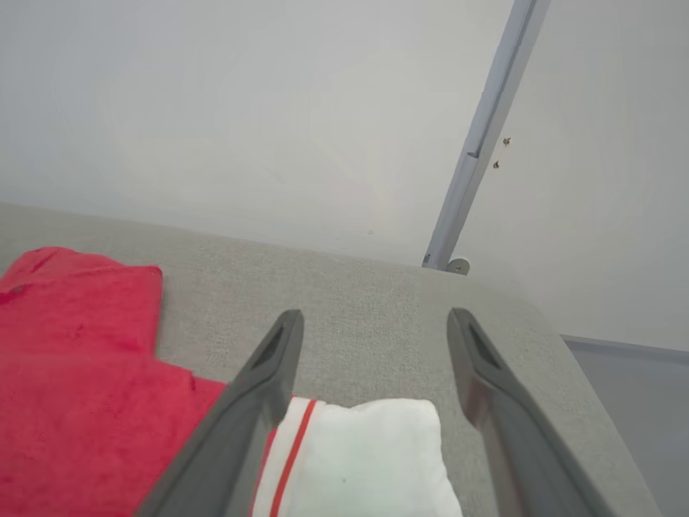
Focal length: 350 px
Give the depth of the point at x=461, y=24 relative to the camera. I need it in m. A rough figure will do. It's roughly 0.39 meters from the lens.
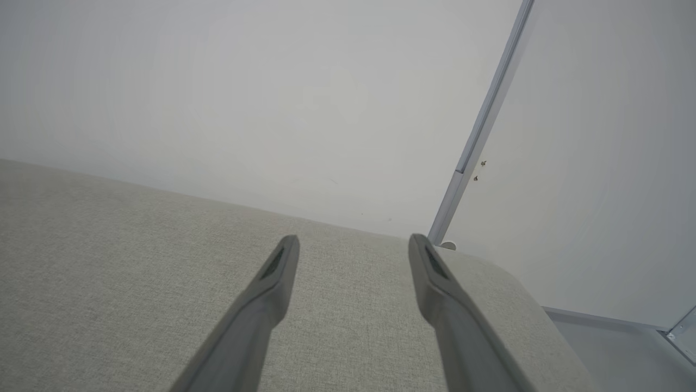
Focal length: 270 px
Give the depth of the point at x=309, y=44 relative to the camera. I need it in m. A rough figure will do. It's roughly 0.46 meters from the lens.
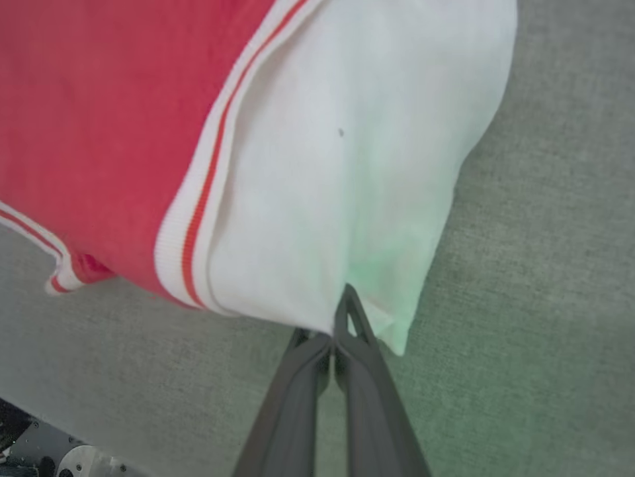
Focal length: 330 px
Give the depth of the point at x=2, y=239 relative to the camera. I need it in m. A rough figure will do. It's roughly 0.15 meters from the lens.
